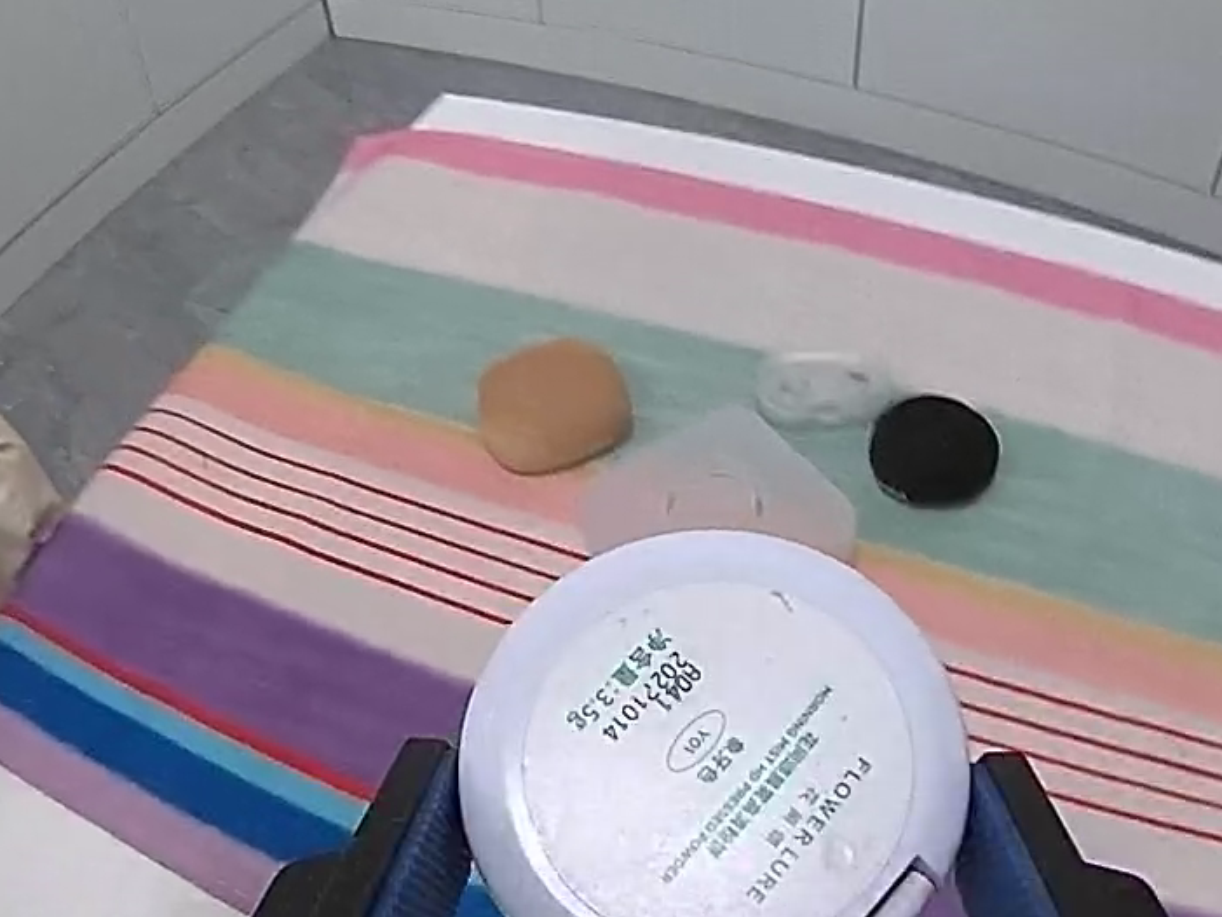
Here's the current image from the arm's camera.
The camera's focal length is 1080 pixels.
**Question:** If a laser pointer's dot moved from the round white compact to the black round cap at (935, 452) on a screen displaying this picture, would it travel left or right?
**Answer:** right

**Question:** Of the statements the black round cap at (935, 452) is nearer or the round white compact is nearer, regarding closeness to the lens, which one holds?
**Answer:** the round white compact is nearer

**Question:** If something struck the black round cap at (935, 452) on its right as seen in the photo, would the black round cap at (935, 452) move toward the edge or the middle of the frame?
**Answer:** the middle

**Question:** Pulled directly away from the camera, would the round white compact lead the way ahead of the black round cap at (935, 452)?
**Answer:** no

